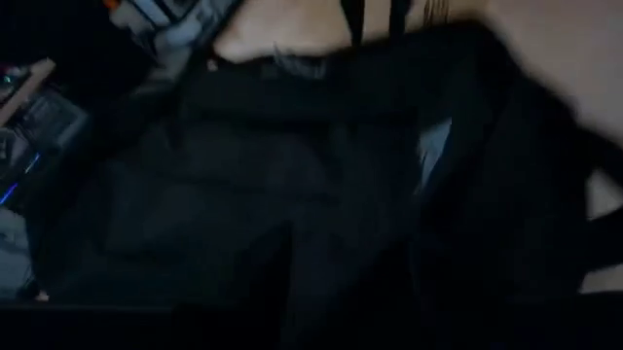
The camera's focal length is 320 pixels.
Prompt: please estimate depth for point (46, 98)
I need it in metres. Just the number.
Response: 2.31

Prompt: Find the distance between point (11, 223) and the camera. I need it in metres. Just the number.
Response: 2.14

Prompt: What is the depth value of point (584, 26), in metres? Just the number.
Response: 0.26

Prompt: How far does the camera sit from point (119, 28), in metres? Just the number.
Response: 3.00

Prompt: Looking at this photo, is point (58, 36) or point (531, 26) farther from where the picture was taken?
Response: point (58, 36)

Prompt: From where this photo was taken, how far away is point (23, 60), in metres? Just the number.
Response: 2.28

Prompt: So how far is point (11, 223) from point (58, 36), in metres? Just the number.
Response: 1.50

